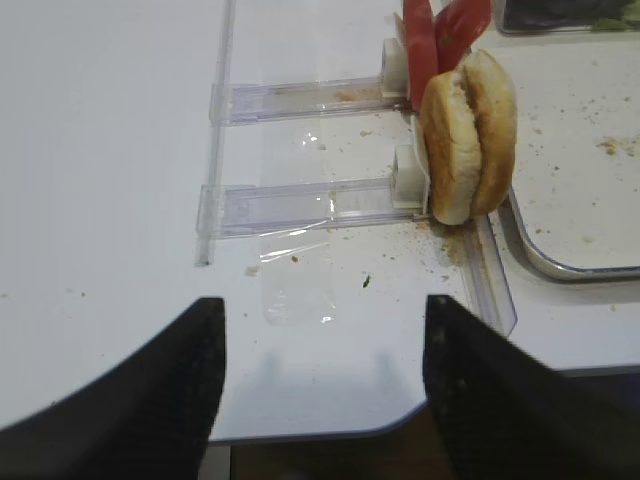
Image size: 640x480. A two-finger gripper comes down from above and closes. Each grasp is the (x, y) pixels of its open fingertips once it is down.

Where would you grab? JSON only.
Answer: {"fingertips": [[395, 122], [537, 115]]}

